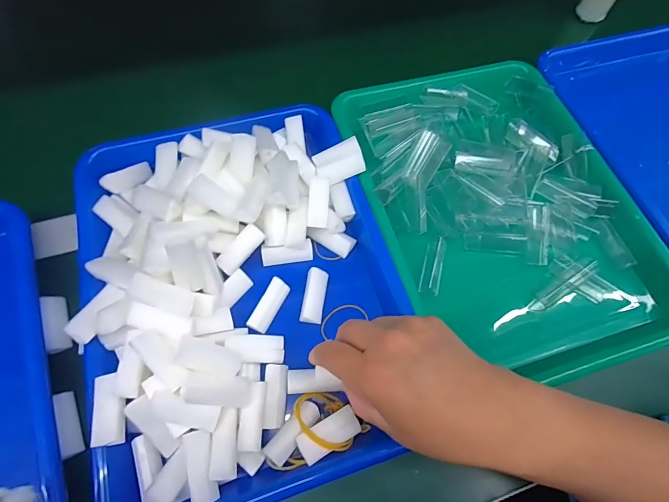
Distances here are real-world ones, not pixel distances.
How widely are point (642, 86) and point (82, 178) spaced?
2.409 ft

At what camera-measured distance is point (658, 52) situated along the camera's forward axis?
50.2 cm

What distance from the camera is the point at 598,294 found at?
1.142 ft

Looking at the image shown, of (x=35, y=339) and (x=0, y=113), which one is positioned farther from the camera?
(x=0, y=113)

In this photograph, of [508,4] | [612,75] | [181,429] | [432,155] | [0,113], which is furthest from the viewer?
[508,4]

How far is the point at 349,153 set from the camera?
35.4 cm

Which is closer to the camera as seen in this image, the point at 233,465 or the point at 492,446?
the point at 492,446

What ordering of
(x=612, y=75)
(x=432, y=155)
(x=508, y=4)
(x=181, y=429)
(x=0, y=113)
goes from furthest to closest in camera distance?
(x=508, y=4), (x=612, y=75), (x=0, y=113), (x=432, y=155), (x=181, y=429)

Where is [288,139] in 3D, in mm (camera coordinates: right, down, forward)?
(-46, -112, 378)

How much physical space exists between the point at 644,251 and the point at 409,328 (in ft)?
0.908

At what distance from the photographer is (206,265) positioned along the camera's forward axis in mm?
293

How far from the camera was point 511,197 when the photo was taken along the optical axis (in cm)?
36.1

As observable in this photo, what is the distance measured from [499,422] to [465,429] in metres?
0.018

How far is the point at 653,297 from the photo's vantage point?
352 mm

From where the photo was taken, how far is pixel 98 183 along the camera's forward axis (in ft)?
1.113

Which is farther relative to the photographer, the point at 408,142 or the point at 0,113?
the point at 0,113

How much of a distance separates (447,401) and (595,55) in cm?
65.3

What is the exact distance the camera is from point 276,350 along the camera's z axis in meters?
0.299

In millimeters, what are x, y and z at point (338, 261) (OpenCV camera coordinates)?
(4, 10, 350)

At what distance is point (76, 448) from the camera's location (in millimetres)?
274

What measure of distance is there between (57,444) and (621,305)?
460mm

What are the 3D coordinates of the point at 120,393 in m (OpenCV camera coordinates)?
(-0.148, 0.099, 0.261)

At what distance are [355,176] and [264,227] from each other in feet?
0.325
